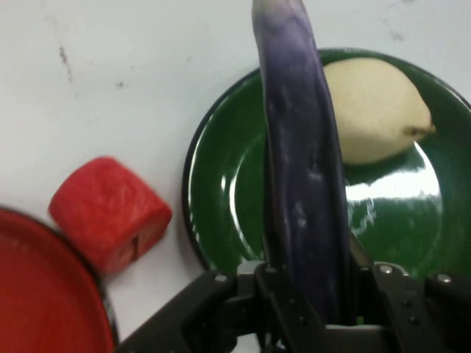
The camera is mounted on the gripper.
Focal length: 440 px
Question: relative to the glossy dark green round plate at (220, 192), is the red block at (110, 214) left or right in the picture? Format: JSON
Answer: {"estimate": "left"}

Question: width of the red block at (110, 214) more than 3.7 cm? Format: JSON
Answer: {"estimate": true}

